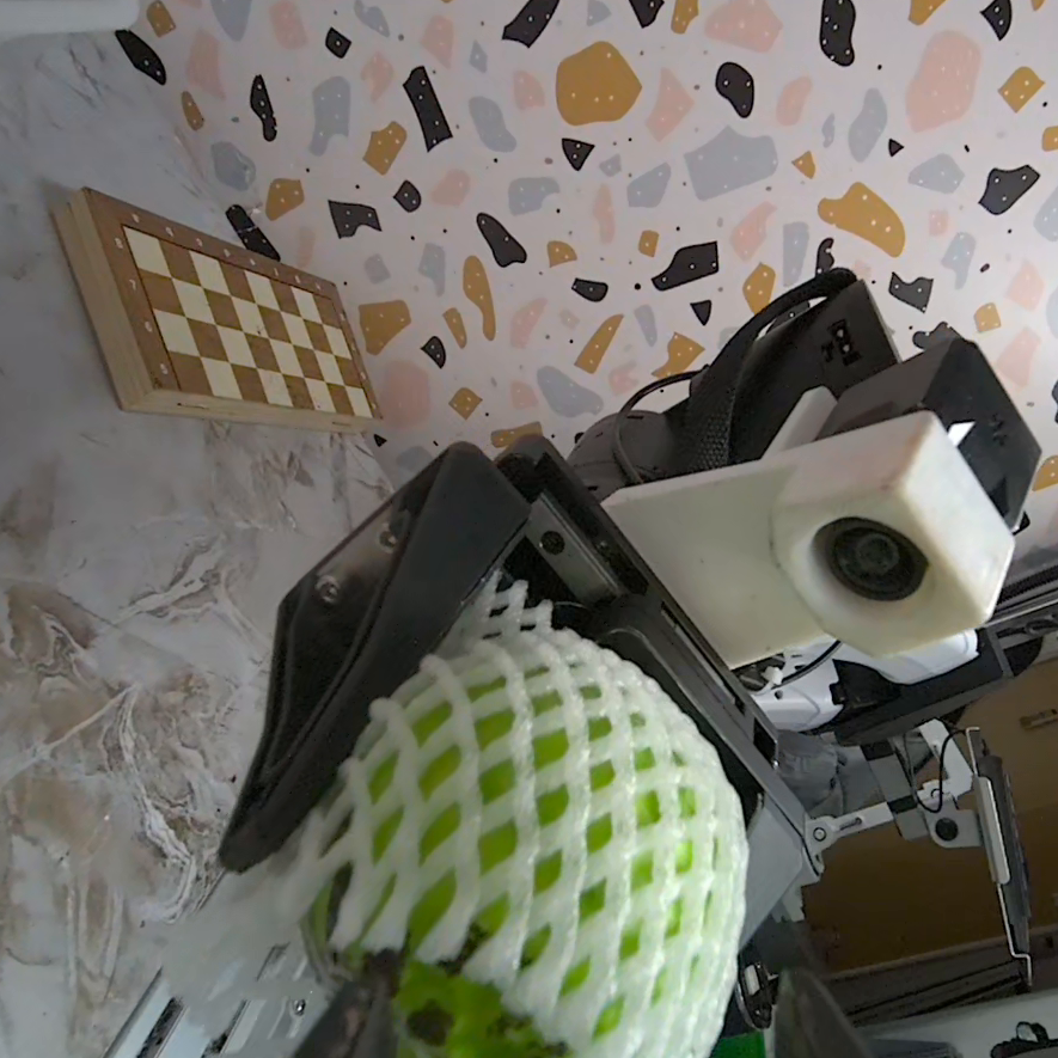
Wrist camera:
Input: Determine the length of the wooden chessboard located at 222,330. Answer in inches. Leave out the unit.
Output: 9.0
